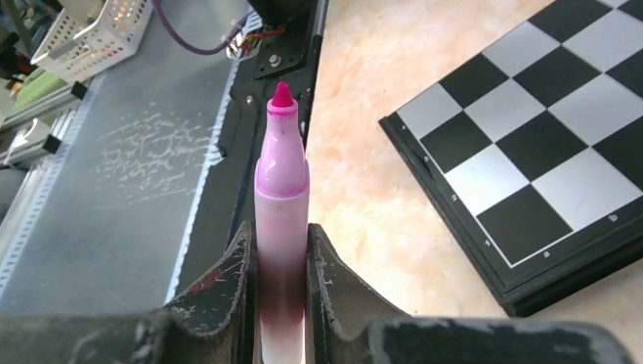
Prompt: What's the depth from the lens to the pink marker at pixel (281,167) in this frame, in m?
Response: 0.101 m

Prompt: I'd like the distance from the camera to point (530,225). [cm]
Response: 23.3 cm

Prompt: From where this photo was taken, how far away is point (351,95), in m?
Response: 0.408 m

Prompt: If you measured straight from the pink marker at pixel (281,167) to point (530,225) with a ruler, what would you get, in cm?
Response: 18.1 cm

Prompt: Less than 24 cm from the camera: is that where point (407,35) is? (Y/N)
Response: N

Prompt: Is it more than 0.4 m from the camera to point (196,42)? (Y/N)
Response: Y

